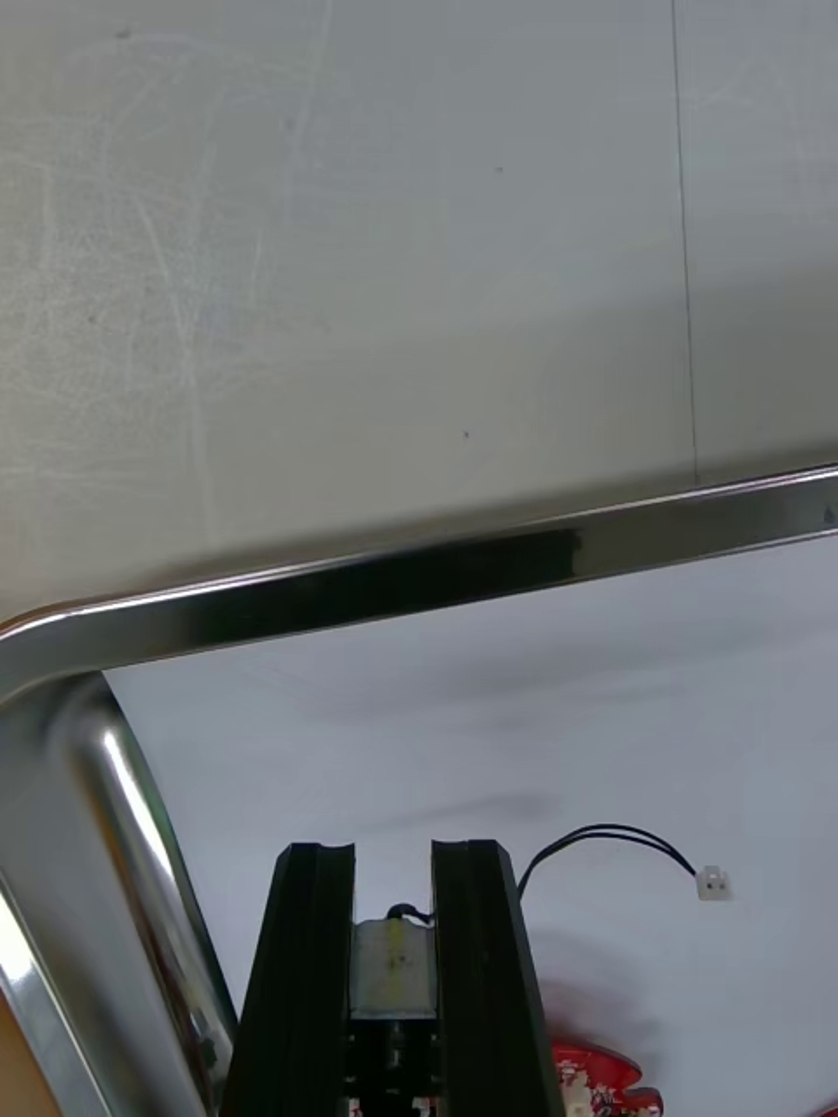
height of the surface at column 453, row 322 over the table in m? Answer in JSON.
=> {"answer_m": 0.000}
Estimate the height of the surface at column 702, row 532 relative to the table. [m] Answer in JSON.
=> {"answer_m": 0.029}
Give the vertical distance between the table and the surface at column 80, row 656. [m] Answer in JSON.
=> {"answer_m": 0.030}
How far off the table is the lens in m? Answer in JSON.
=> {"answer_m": 0.132}
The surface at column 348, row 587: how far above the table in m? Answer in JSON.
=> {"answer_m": 0.030}
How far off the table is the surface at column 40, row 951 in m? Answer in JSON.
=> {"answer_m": 0.028}
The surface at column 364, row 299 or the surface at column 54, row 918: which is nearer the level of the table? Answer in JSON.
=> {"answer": "surface at column 364, row 299"}
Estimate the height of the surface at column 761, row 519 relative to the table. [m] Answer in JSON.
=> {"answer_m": 0.029}
